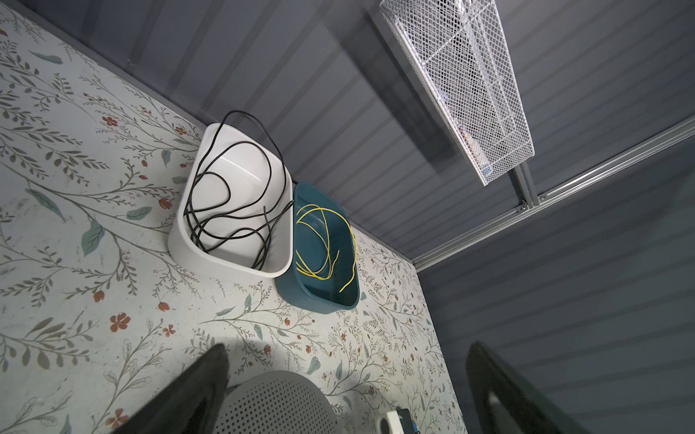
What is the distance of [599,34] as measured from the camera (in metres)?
0.46

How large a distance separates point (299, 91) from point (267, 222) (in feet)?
0.81

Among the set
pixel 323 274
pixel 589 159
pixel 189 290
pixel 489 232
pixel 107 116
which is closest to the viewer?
pixel 189 290

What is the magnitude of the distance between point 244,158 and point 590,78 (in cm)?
74.4

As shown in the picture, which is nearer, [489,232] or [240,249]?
[240,249]

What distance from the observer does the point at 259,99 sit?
47.6cm

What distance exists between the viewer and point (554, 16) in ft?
1.42

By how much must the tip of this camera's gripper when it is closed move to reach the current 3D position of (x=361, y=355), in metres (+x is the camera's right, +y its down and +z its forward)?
(0.028, 0.211, 0.399)

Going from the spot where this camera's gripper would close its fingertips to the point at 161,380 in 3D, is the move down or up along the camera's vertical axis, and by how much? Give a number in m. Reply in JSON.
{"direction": "down", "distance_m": 0.105}

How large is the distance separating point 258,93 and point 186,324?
15.22 inches

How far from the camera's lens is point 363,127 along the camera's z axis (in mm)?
548

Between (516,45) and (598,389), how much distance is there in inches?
29.80

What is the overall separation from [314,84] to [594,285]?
0.86m

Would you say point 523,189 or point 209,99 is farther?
point 523,189

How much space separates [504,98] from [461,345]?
0.73 m

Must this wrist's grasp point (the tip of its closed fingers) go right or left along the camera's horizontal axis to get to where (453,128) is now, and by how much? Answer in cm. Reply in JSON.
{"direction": "right", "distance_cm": 18.5}

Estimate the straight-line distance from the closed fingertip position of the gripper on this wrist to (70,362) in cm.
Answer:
27.4

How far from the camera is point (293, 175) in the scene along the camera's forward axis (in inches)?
24.60

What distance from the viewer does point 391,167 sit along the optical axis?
2.109 ft

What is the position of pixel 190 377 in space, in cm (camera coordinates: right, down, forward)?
(-4.8, 4.6, 7.4)

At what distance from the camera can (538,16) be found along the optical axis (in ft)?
1.41

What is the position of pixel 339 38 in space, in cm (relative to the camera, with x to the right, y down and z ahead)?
(-1.5, -28.7, 41.8)

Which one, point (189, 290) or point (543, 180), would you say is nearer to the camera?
point (189, 290)

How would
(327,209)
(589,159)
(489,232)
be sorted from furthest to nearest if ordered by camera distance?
(489,232) → (589,159) → (327,209)

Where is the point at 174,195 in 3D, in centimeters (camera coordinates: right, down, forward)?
(-25.2, -3.0, 35.3)

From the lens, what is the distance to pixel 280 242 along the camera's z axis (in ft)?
1.35

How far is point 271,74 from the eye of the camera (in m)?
0.45
